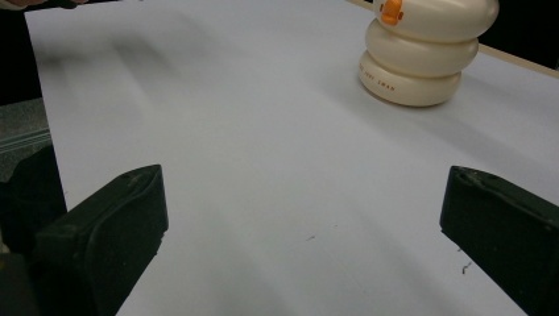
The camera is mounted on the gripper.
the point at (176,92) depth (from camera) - 29 cm
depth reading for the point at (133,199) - 7 cm
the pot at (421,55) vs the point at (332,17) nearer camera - the pot at (421,55)
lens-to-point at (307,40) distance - 40 cm
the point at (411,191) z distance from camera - 21 cm
